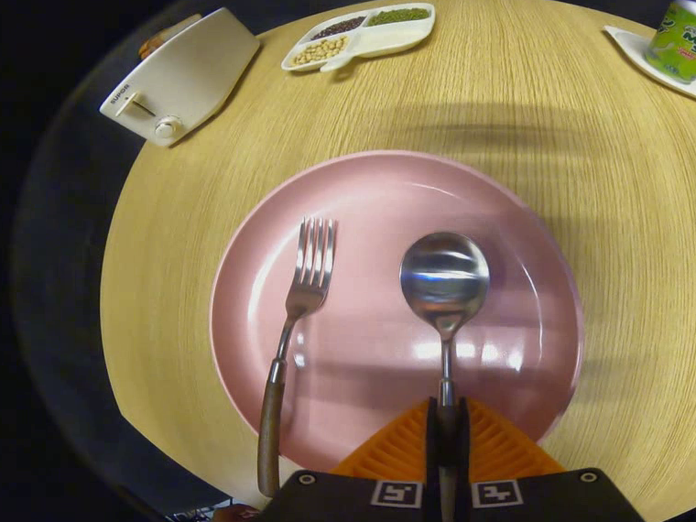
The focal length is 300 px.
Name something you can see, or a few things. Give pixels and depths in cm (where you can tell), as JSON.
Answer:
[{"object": "white divided dish", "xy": [359, 36]}, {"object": "white toaster", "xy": [181, 77]}, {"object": "pink plate", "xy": [369, 371], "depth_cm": 16.0}, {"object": "spoon", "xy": [444, 307], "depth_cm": 12.5}, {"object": "green soda can", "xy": [686, 38]}]

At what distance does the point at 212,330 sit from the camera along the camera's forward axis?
0.176m

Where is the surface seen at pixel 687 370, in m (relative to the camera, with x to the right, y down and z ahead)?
(0.196, 0.076, 0.078)

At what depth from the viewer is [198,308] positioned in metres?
0.234

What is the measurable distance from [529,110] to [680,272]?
0.163 m

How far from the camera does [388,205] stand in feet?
0.549

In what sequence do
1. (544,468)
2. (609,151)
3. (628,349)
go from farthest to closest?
(609,151), (628,349), (544,468)

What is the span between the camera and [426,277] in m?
0.128

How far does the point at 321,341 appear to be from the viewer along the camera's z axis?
174 millimetres

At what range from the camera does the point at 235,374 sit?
0.176 metres

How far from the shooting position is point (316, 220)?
0.181 m

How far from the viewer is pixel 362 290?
169mm

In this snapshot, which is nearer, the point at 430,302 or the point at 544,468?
the point at 544,468

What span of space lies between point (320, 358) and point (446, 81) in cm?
24.4

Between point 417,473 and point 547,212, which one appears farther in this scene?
point 547,212

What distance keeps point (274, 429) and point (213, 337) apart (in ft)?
0.243

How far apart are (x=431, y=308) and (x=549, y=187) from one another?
0.362ft

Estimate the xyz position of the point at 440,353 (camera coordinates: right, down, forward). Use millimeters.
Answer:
(46, 56, 145)
